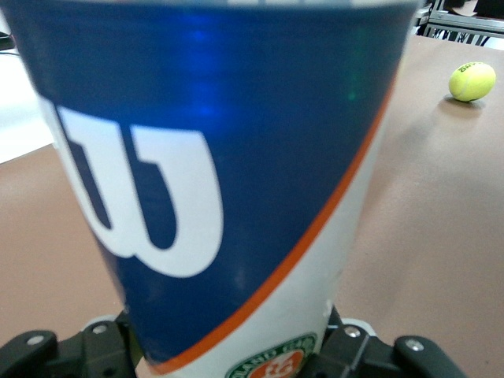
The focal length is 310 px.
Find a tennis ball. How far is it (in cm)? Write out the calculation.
Pixel: (471, 82)
Opposite edges: (472, 62), (472, 99)
Apparent span = 99 − 62 = 37 px
Real span ≈ 6.2 cm
Depth = focal length × real span ÷ apparent span = 310 × 6.2 ÷ 37 = 51.9 cm
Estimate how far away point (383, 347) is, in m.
0.109
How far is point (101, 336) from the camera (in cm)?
10.6
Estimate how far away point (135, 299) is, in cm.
8.0
